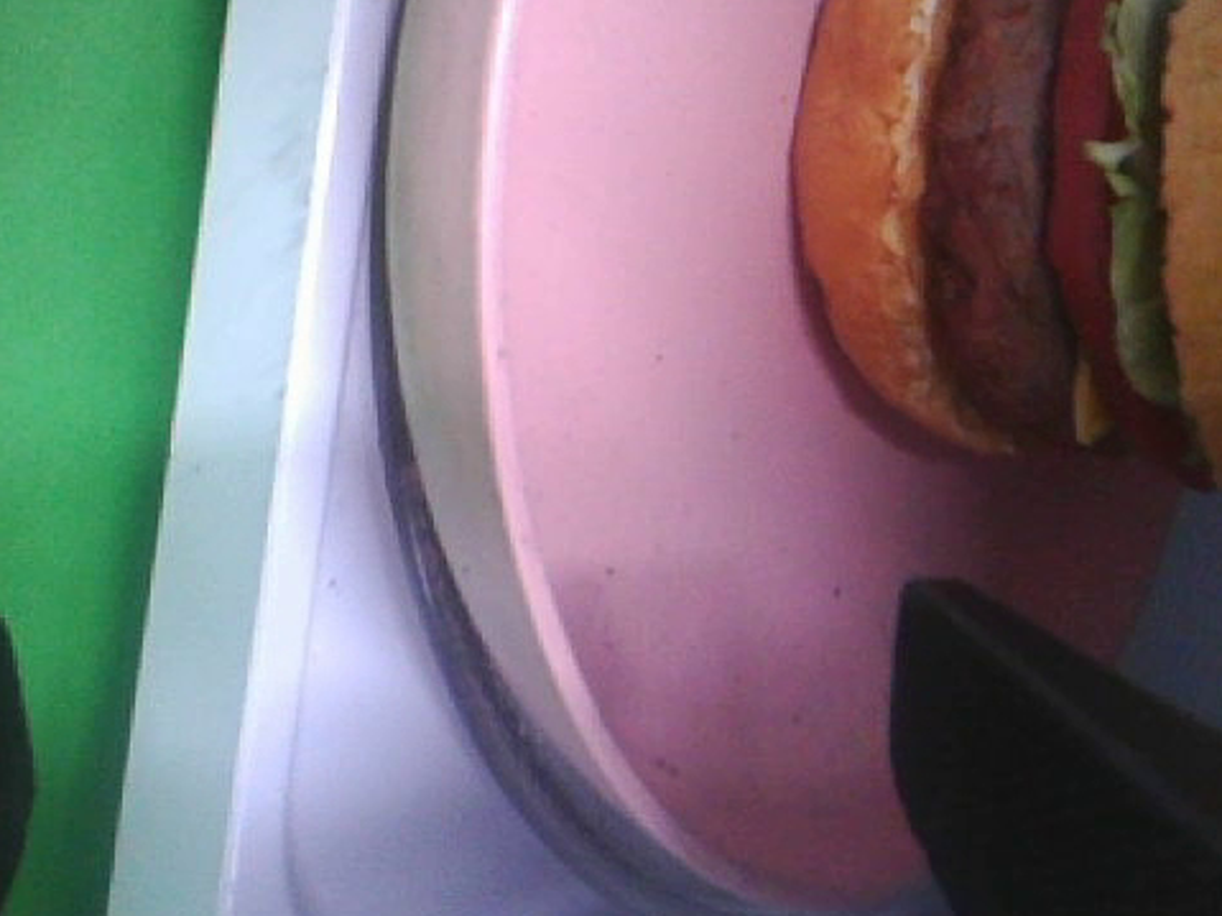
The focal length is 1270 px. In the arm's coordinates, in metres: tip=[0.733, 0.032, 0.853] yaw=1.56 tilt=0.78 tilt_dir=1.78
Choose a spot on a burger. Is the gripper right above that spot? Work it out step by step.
Burger: pixel (1029, 126)
Where the gripper would land: (16, 489)
Gap right in the picture ≈ 0.099 m
Gap up in the picture ≈ 0.051 m
Picture right, in the arm's axes = (cos(yaw), sin(yaw)) = (cos(1.56), sin(1.56)) = (0.011, 1.000)
Picture up, in the arm's axes = (-sin(yaw), cos(yaw)) = (-1.000, 0.011)
Move = gap right × picture right + gap up × picture up = 0.099 × (0.011, 1.000) + 0.051 × (-1.000, 0.011) = (-0.050, 0.100) m
Target = tip + move = (0.733, 0.032) + (-0.050, 0.100) = (0.683, 0.132) m
Length of the move = √((-0.050)² + 0.100²) = 0.112 m
Lined up (within 0.02 m)? 0.112 ≥ 0.02, so no
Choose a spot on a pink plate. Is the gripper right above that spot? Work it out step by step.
Pink plate: pixel (687, 521)
Where the gripper would land: (16, 489)
Gap right in the picture ≈ 0.077 m
Gap up in the picture ≈ -0.009 m
Picture right, in the arm's axes = (cos(yaw), sin(yaw)) = (cos(1.56), sin(1.56)) = (0.011, 1.000)
Picture up, in the arm's axes = (-sin(yaw), cos(yaw)) = (-1.000, 0.011)
Move = gap right × picture right + gap up × picture up = 0.077 × (0.011, 1.000) + (-0.009) × (-1.000, 0.011) = (0.010, 0.077) m
Target = tip + move = (0.733, 0.032) + (0.010, 0.077) = (0.743, 0.109) m
Length of the move = √(0.010² + 0.077²) = 0.078 m
Lined up (within 0.02 m)? 0.078 ≥ 0.02, so no
